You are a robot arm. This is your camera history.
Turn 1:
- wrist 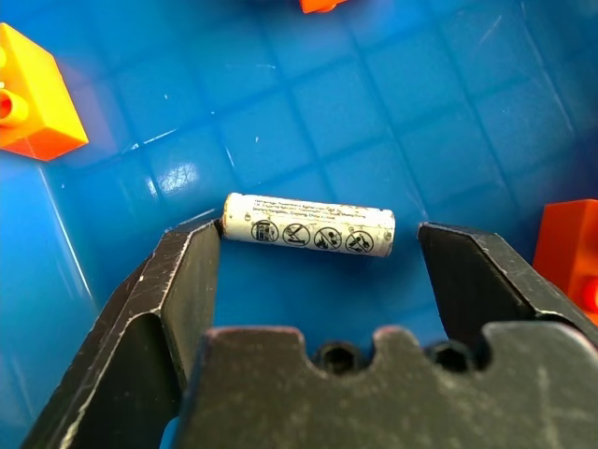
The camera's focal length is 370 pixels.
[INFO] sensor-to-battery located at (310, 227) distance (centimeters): 9.7
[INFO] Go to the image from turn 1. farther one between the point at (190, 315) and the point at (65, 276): point at (65, 276)
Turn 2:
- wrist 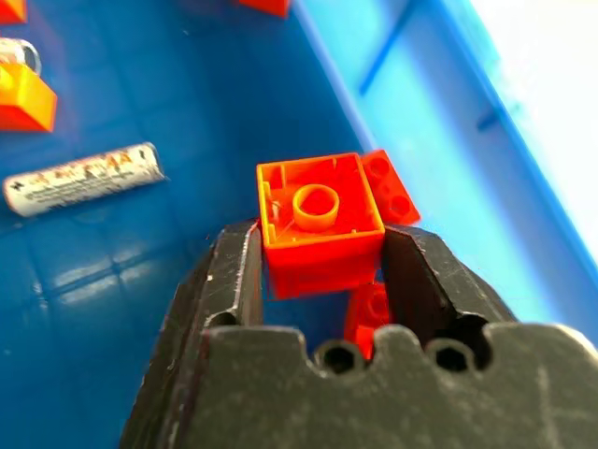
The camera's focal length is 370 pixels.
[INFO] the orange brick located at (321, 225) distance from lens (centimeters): 10.2
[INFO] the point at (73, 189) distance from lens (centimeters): 12.4
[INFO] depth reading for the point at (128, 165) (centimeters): 12.4
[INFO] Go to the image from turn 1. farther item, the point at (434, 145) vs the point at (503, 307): point at (434, 145)
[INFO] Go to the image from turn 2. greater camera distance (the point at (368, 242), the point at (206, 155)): point at (206, 155)
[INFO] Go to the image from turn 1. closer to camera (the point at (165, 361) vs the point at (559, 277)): point at (165, 361)
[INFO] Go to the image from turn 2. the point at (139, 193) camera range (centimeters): 13.3
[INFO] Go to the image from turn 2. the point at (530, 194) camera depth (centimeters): 8.4
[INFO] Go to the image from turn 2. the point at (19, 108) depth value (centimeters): 12.1
